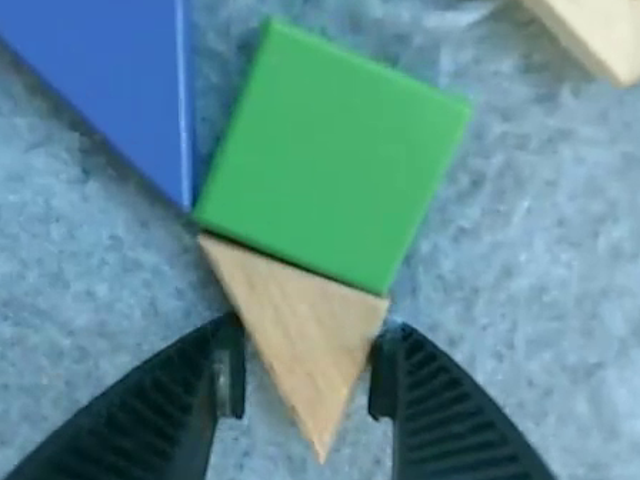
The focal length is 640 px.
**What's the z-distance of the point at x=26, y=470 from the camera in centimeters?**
8.1 cm.

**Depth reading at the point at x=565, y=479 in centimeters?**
13.3 cm.

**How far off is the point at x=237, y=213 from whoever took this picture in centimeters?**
10.3 cm.

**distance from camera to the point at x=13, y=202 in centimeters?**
11.0 cm.

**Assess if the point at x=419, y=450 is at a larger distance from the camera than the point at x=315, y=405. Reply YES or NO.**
NO.

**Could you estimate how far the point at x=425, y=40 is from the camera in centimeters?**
10.5 cm.

